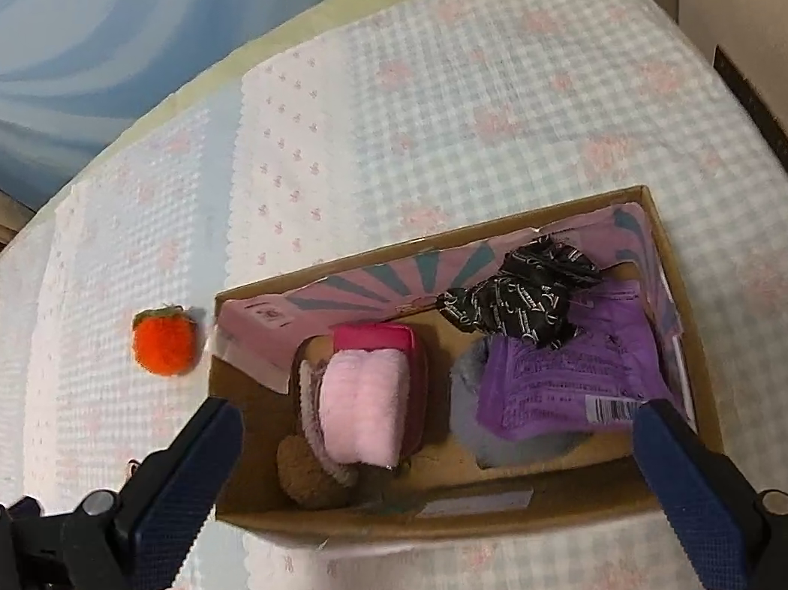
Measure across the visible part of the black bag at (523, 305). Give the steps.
Actual size ≈ 7.7 cm
Opposite edges: (481, 332), (593, 262)
Size in the image = √((593 - 481)² + (332 - 262)²) = 132 px
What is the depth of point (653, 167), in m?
0.324
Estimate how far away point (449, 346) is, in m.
0.322
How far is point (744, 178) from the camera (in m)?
0.291
